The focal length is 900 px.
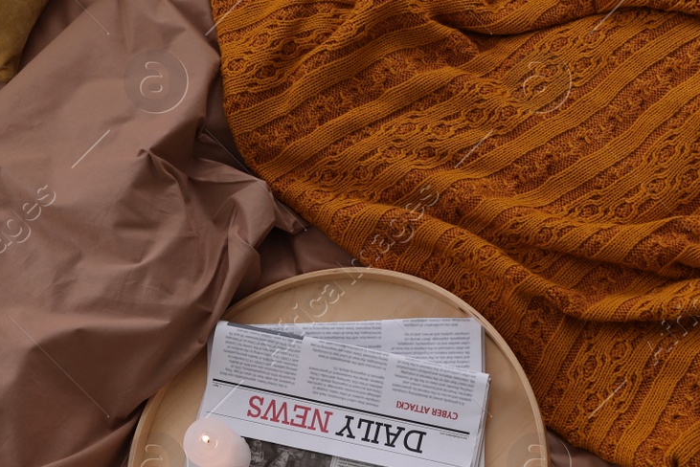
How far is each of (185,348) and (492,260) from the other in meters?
0.40

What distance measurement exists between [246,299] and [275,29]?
0.36 metres

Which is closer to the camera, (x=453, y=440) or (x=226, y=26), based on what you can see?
(x=453, y=440)

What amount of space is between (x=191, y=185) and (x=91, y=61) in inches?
8.4

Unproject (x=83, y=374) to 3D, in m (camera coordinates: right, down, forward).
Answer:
(-0.32, 0.17, 1.06)

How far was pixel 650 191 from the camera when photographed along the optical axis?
1.13 metres

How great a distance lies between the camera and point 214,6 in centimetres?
124

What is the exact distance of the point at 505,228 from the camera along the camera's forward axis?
1.12m

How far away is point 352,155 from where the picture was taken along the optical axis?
1.19 m

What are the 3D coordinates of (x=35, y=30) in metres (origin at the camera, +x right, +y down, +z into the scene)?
(-0.45, -0.29, 1.30)

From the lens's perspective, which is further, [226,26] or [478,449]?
[226,26]

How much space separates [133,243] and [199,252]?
81mm

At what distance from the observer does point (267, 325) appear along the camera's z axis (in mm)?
1127

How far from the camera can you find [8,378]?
1.02 m

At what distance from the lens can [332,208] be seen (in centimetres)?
116

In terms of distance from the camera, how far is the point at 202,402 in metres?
1.11

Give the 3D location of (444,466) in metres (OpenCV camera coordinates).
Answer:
(0.11, 0.27, 1.02)

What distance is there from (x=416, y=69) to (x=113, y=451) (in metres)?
0.63

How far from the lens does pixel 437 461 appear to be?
3.36 ft

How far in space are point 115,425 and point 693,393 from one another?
704 millimetres
